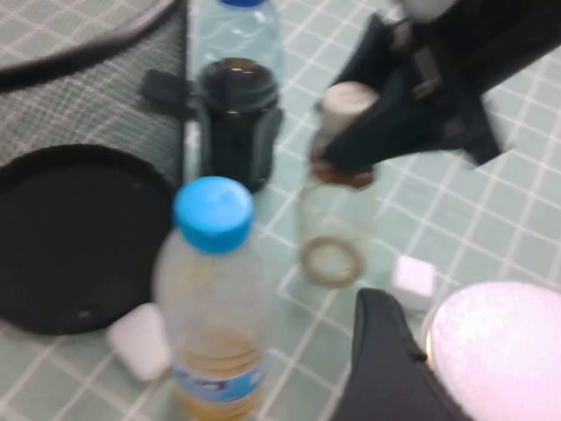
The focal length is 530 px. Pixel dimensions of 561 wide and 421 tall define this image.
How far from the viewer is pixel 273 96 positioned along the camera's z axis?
40.7 centimetres

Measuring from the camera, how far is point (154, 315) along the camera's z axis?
395 millimetres

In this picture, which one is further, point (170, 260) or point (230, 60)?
point (230, 60)

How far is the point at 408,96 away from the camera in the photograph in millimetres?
251

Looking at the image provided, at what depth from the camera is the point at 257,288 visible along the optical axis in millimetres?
244

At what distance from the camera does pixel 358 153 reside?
286 millimetres

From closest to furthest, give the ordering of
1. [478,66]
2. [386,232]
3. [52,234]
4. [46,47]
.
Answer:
1. [478,66]
2. [52,234]
3. [386,232]
4. [46,47]

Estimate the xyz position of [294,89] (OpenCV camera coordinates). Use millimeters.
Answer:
(18, -138, 571)

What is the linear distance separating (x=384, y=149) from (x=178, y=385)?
0.617 ft

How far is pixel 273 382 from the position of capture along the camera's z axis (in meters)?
0.393

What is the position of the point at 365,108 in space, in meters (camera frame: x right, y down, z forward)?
(0.046, -0.058, 0.280)

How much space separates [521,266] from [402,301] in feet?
0.411

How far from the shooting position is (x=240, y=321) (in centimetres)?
25.0

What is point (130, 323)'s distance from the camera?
39.0cm

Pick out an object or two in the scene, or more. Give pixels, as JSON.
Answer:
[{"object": "cap", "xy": [500, 351]}]

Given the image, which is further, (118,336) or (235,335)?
(118,336)

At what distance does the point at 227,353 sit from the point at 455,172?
343mm

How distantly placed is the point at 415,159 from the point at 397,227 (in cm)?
8.8
